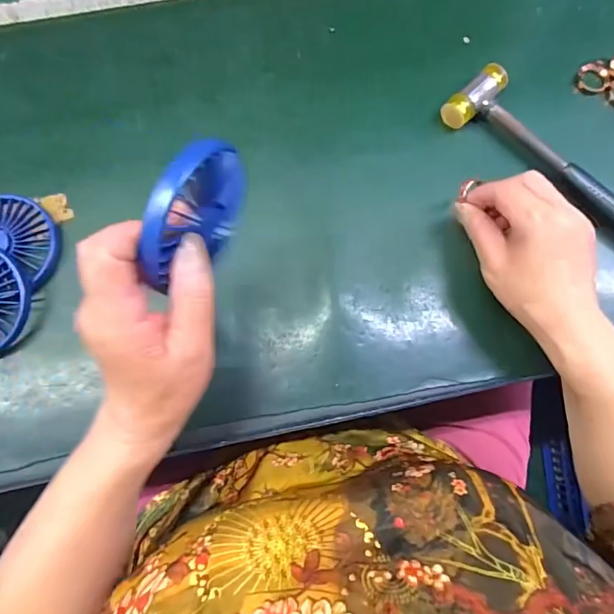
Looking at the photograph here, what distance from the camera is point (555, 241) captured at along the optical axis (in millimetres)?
285

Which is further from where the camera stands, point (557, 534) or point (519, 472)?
point (519, 472)

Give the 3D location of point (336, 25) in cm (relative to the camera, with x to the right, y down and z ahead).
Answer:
(2.7, -26.4, 41.8)

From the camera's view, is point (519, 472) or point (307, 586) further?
point (519, 472)

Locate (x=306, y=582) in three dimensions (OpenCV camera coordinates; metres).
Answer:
(-0.001, 0.130, 0.214)

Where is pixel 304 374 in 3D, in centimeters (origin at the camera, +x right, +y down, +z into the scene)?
(-0.3, 5.2, 34.8)

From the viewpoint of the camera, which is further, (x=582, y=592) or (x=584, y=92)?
(x=584, y=92)

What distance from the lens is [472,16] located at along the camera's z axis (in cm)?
41.8

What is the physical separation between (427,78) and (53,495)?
43.4 cm

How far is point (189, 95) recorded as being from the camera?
38.6cm

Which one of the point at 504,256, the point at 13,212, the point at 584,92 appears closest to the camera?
the point at 504,256

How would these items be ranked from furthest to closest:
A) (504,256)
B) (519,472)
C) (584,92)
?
(519,472) > (584,92) > (504,256)

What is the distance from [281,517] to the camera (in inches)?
9.99

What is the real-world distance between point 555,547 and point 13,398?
36.8 cm

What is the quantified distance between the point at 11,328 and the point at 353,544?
0.958 feet

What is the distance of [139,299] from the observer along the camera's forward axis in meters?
0.219

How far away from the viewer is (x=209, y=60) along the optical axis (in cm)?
39.7

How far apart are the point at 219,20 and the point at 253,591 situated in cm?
45.4

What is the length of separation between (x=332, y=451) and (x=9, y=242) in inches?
12.10

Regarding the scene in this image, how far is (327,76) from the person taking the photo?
401 mm

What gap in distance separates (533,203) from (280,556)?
256mm

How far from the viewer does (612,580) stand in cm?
22.5

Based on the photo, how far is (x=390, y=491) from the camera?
0.854ft
